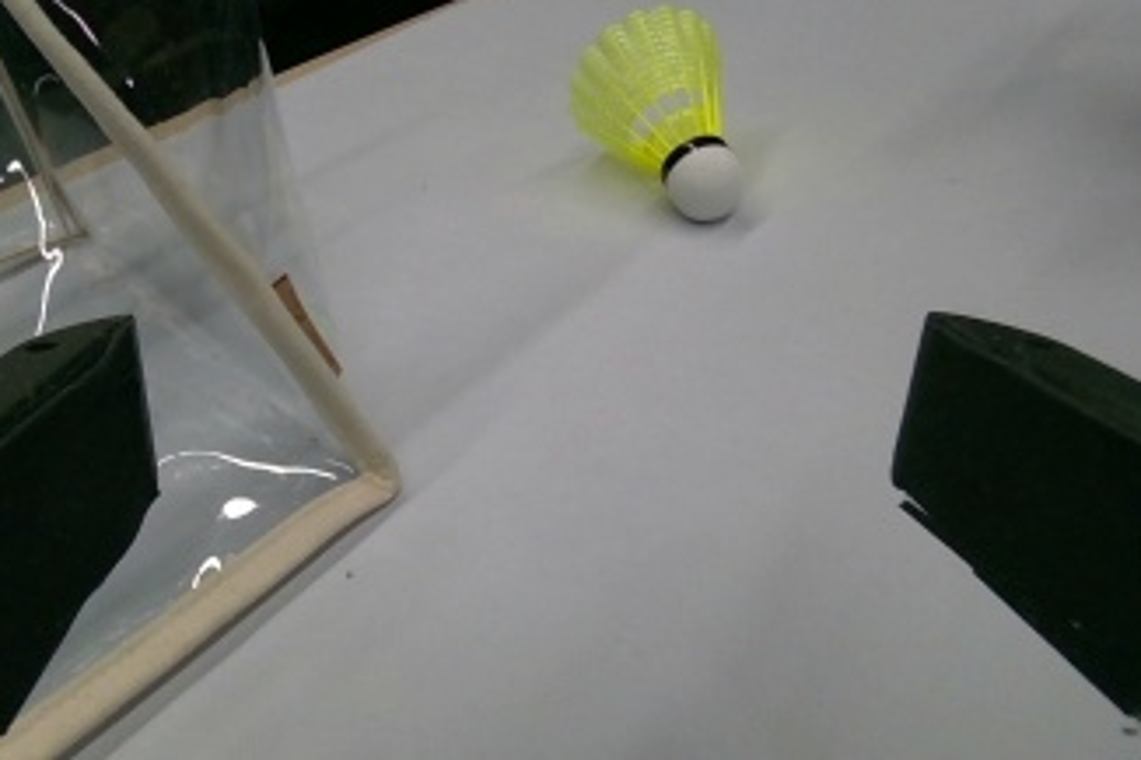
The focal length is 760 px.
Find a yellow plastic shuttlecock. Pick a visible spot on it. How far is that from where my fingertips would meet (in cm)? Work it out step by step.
Where the fingertips would meet: at (537, 390), depth ~ 11.4 cm
Yellow plastic shuttlecock: at (645, 82), depth ~ 28.6 cm
Forward = object depth - fingertip depth = 28.6 - 11.4 = 17.2 cm
Right of the fingertips ~ 5.6 cm
Down from the fingertips ~ -10.5 cm
Distance = sqrt(forward**2 + right**2 + down**2) = sqrt(17.2**2 + 5.6**2 + (-10.5)**2) = 20.9 cm
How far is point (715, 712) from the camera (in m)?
0.141
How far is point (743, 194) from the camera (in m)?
0.293
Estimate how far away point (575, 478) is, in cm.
19.2
